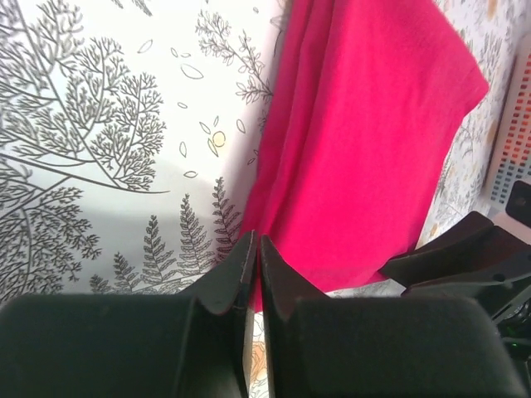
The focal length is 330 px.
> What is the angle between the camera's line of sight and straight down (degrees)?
About 48 deg.
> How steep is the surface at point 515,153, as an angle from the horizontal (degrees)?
About 73 deg.
